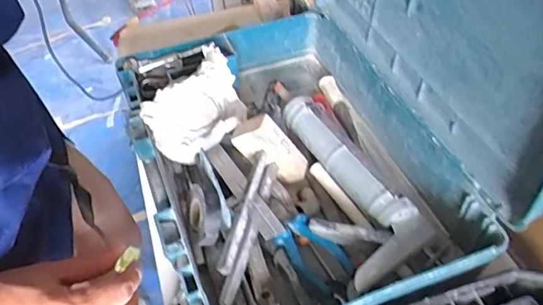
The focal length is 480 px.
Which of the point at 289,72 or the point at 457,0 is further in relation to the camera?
the point at 289,72

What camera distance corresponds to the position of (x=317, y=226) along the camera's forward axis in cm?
53.6

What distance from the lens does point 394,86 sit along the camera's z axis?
64.8cm

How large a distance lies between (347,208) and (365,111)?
0.588 ft

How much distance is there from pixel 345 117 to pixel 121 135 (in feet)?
4.670

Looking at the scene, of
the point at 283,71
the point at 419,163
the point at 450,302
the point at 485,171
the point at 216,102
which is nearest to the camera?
the point at 450,302

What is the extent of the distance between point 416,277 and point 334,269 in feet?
0.346

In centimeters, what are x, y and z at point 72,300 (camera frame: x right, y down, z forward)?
(-12.6, 9.4, 30.4)

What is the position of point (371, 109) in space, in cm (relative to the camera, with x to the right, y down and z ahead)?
(14.6, -6.3, 69.8)

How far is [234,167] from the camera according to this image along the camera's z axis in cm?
63.4

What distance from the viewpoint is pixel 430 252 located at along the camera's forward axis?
1.777ft

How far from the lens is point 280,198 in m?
0.597

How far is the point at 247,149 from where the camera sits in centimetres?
60.7

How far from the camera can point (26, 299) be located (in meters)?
0.300

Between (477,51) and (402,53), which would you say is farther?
(402,53)

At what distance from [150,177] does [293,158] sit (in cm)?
19.2

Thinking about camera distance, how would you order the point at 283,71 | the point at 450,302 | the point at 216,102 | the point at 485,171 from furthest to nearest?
the point at 283,71 → the point at 216,102 → the point at 485,171 → the point at 450,302

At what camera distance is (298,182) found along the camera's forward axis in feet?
2.124

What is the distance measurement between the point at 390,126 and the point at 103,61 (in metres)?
1.844

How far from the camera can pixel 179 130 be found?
2.147 ft

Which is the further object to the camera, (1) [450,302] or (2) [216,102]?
(2) [216,102]

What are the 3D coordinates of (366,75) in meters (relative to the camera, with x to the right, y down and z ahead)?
(0.136, -0.111, 0.688)

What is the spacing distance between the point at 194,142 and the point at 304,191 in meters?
0.162
